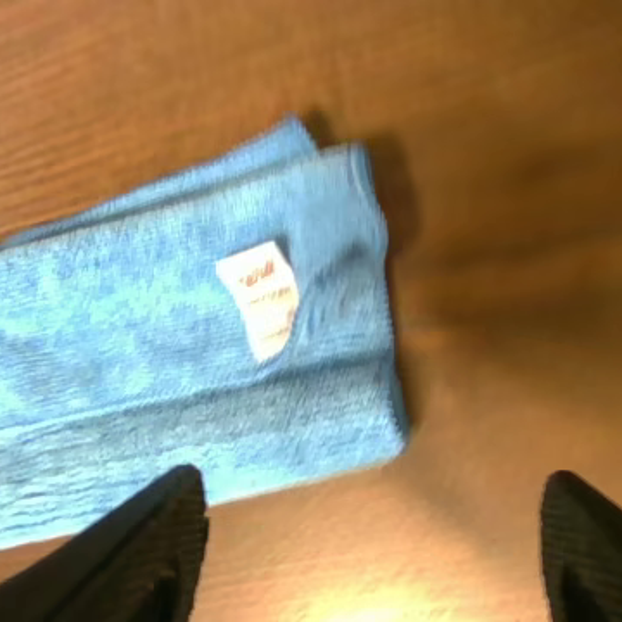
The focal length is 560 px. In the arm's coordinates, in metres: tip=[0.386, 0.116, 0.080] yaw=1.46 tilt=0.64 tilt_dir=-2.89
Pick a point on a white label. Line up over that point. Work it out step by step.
White label: at (254, 270)
Going straight down, the gripper lands at: (441, 461)
Gap right in the image ≈ -0.057 m
Gap up in the image ≈ 0.061 m
Image right, in the arm's axes = (cos(yaw), sin(yaw)) = (cos(1.46), sin(1.46)) = (0.111, 0.994)
Image up, in the arm's axes = (-sin(yaw), cos(yaw)) = (-0.994, 0.111)
Move = gap right × image right + gap up × image up = -0.057 × (0.111, 0.994) + 0.061 × (-0.994, 0.111) = (-0.067, -0.050) m
Goal = tip + move = (0.386, 0.116) + (-0.067, -0.050) = (0.319, 0.066) m
Distance to move = √((-0.067)² + (-0.050)²) = 0.084 m
Already lined up (within 0.02 m)? 0.084 ≥ 0.02, so no
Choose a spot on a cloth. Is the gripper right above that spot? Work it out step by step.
Cloth: at (42, 372)
Going straight down, the gripper lands at: (441, 461)
Gap right in the image ≈ -0.141 m
Gap up in the image ≈ 0.028 m
Image right, in the arm's axes = (cos(yaw), sin(yaw)) = (cos(1.46), sin(1.46)) = (0.111, 0.994)
Image up, in the arm's axes = (-sin(yaw), cos(yaw)) = (-0.994, 0.111)
Move = gap right × image right + gap up × image up = -0.141 × (0.111, 0.994) + 0.028 × (-0.994, 0.111) = (-0.043, -0.137) m
Goal = tip + move = (0.386, 0.116) + (-0.043, -0.137) = (0.343, -0.021) m
Distance to move = √((-0.043)² + (-0.137)²) = 0.144 m
Lined up (within 0.02 m)? 0.144 ≥ 0.02, so no
